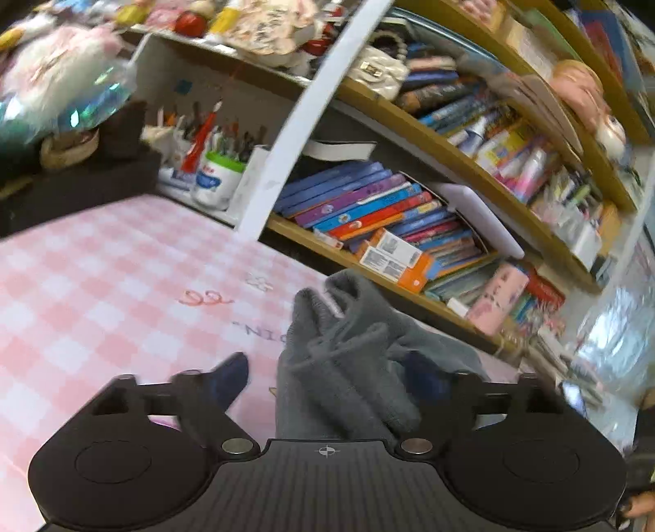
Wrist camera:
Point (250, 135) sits 67.2 cm from the camera.
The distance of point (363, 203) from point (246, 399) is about 47.0 cm.
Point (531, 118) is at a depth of 50.5 cm.
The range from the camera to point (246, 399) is 18.9 cm.
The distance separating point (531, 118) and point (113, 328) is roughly 80.8 cm.
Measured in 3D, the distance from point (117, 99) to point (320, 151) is 34.8 cm.
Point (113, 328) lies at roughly 17.1 cm from the camera.
